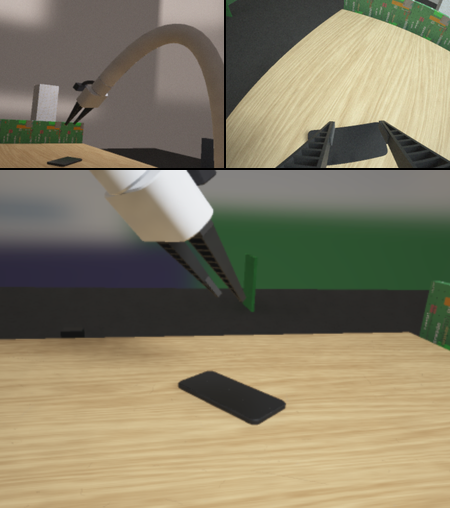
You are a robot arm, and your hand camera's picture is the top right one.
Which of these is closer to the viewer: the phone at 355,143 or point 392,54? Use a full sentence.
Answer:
Measured from the camera, the closer of the phone at 355,143 and point 392,54 is the phone at 355,143.
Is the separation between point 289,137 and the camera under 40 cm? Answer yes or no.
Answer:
yes
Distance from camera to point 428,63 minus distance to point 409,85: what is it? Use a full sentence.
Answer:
From the viewpoint, point 428,63 is farther than point 409,85 by approximately 4.8 cm.
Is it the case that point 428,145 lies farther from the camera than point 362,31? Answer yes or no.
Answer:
no
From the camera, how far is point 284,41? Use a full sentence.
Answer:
The estimated depth of point 284,41 from the camera is 150.7 cm.
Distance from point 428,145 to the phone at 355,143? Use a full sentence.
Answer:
As the crow flies, the phone at 355,143 to point 428,145 is 15.9 cm.
